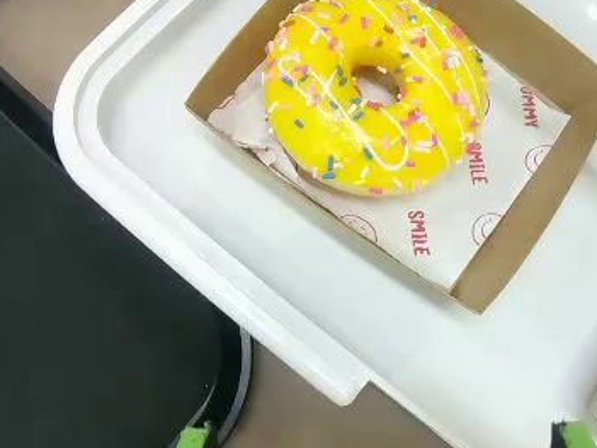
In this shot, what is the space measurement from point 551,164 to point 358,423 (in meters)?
0.140

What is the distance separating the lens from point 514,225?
0.246m

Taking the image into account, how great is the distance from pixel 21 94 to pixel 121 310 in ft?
0.357

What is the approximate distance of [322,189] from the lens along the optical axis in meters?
0.255

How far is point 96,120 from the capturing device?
0.246m

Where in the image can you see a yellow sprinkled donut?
[375,89]

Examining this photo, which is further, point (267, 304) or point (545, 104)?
point (545, 104)

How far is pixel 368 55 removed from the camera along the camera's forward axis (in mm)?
243

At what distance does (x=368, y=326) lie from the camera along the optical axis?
24.7 cm

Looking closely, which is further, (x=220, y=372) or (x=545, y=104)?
(x=545, y=104)

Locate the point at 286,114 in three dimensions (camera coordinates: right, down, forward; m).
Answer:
(-0.005, -0.042, 0.233)

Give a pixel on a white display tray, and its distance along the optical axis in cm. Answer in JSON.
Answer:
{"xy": [567, 336], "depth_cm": 25.3}

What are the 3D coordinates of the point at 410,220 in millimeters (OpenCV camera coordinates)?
(47, -2, 258)

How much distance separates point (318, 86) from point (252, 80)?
1.59 inches

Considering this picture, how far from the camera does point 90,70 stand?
24.7 cm

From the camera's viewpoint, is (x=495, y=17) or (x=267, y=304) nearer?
(x=267, y=304)

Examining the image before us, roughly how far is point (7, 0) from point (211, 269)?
18.3 cm

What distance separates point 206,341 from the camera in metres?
0.249

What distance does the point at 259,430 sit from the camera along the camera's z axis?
0.801 feet
